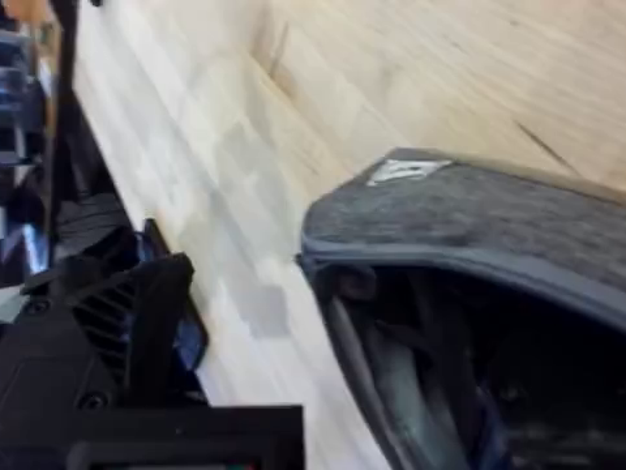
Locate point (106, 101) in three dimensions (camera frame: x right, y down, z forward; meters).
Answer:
(-0.327, -0.212, 0.740)

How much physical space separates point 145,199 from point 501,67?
527 mm

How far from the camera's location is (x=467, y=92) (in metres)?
0.25

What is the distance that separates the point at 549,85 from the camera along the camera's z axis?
214mm

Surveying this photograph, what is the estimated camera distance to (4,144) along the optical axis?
155.6 centimetres

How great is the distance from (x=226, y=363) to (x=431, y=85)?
36.1 cm

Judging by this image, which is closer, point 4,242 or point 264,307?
point 264,307

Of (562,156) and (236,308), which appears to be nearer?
(562,156)

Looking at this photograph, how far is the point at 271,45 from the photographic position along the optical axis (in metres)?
0.38

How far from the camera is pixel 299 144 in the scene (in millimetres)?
363

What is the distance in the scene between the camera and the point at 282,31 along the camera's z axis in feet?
1.19

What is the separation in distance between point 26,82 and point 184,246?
1.40m

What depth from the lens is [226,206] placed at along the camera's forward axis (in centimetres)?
46.7

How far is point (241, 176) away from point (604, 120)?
0.988ft

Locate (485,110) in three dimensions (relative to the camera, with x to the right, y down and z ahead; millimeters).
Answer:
(86, -62, 239)

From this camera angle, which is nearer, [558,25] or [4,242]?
[558,25]

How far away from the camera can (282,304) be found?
1.333 feet

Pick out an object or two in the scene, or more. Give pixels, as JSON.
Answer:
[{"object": "bag", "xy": [526, 229]}]
